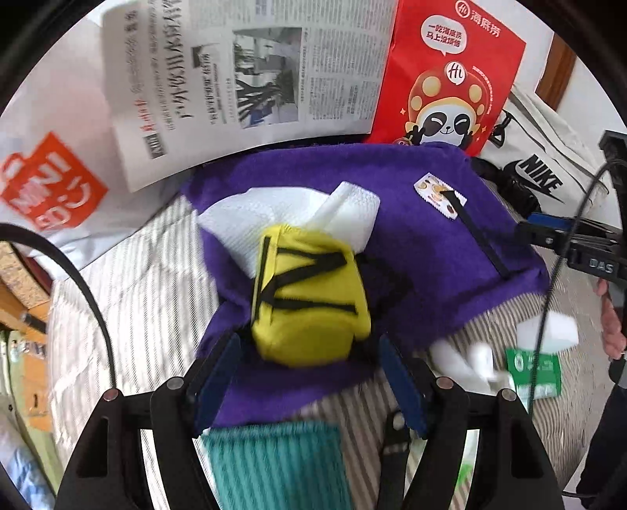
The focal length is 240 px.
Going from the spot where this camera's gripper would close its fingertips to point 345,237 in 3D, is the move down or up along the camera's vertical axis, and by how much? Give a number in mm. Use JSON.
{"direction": "up", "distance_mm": 62}

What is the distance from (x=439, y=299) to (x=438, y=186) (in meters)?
0.164

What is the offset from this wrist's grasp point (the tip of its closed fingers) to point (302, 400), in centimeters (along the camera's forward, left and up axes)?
(1.1, 0.5, -4.9)

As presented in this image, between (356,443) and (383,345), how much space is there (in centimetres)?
9.5

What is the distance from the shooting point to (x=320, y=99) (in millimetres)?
197

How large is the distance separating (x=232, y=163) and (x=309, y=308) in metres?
0.169

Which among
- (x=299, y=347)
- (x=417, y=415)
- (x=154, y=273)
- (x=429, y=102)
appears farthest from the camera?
(x=429, y=102)

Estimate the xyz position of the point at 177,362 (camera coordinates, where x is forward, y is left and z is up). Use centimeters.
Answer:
(15.6, 10.3, -7.0)

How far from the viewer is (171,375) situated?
15.0cm

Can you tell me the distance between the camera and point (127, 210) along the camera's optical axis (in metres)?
0.177

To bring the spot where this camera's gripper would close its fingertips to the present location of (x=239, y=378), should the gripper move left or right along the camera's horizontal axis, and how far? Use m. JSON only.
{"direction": "left", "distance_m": 0.040}

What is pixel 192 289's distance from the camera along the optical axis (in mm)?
186

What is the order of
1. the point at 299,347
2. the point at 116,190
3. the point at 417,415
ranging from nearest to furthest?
the point at 417,415, the point at 299,347, the point at 116,190

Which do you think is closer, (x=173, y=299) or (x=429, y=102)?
(x=173, y=299)

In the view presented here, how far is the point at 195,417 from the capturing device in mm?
60

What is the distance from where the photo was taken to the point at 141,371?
0.147m

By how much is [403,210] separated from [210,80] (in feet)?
0.758

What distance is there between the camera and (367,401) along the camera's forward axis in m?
0.153

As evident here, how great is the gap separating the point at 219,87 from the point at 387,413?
0.297 meters

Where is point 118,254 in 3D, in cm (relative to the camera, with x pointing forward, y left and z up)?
(19.5, 20.4, 1.9)

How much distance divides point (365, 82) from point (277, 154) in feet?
0.407

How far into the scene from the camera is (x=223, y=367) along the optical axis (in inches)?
3.40

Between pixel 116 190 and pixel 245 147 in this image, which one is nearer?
pixel 116 190

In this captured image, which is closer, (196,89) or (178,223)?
(196,89)

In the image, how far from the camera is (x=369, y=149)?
245 millimetres

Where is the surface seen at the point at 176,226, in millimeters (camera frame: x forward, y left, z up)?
(216, 138, 47)

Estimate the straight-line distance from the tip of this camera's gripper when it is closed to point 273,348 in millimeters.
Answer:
22
